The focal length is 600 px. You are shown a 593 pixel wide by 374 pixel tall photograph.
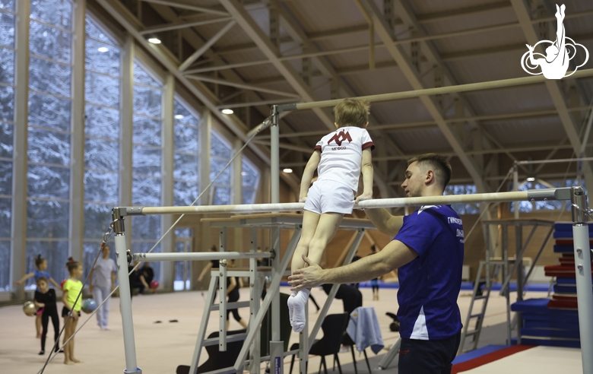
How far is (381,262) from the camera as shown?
8.87ft

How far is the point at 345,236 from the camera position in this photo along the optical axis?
2892cm

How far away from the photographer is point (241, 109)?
2538 cm

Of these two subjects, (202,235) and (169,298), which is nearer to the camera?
(169,298)

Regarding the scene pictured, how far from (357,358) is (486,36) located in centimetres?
1223

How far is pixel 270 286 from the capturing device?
5082 mm

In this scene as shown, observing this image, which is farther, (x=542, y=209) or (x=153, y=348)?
(x=542, y=209)

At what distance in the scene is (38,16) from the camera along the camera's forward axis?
18.5 m

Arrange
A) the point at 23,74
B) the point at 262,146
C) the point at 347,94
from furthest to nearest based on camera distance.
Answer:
the point at 262,146 → the point at 347,94 → the point at 23,74

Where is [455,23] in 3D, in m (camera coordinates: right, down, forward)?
(4.58, -4.71, 17.41)

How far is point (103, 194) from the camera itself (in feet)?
67.2

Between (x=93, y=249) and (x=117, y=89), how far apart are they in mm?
5611

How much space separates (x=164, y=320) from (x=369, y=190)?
10532mm

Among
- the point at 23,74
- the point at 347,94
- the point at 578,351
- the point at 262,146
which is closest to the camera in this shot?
the point at 578,351

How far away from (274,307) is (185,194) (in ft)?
61.9

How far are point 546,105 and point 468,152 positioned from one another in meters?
3.09

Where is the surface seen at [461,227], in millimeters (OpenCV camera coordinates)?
(827, 204, 3029)

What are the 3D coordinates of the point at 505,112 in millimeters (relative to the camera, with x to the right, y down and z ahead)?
(7337, -2606, 21188)

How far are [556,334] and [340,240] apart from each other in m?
20.9

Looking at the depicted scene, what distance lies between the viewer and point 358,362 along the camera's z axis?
27.0 ft

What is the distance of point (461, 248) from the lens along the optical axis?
9.89 ft

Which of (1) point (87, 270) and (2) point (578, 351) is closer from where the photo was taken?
(2) point (578, 351)

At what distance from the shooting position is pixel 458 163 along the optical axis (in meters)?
25.8
